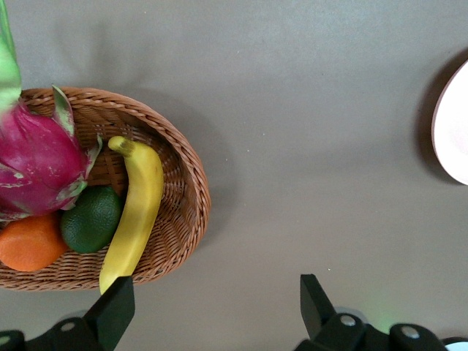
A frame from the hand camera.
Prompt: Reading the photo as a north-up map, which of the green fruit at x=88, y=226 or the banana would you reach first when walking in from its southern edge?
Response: the green fruit

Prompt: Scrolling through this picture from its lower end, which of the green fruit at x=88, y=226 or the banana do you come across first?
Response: the green fruit

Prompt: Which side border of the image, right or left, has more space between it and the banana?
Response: right

